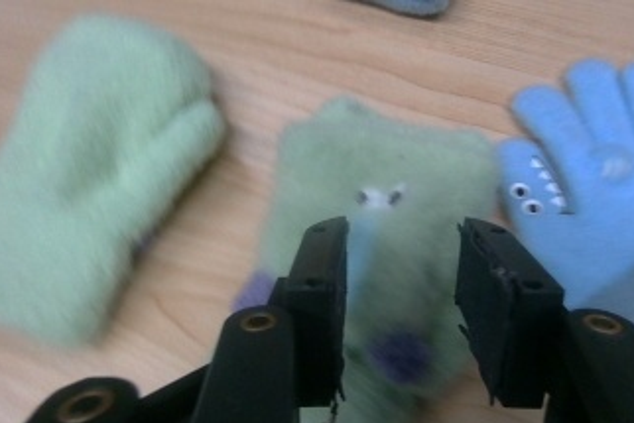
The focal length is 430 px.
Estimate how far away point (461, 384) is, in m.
0.127
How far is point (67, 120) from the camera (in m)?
0.143
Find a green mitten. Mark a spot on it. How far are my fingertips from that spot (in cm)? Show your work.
Where the fingertips would meet: at (395, 260), depth ≈ 11.2 cm
Green mitten: at (117, 132), depth ≈ 13.9 cm
Ahead = object depth - fingertip depth = 13.9 - 11.2 = 2.7 cm
Right of the fingertips ≈ -8.9 cm
Down from the fingertips ≈ -4.0 cm
Distance = √(ahead² + right² + down²) = √(2.7² + (-8.9)² + (-4.0)²) = 10.1 cm
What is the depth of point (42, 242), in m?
0.130
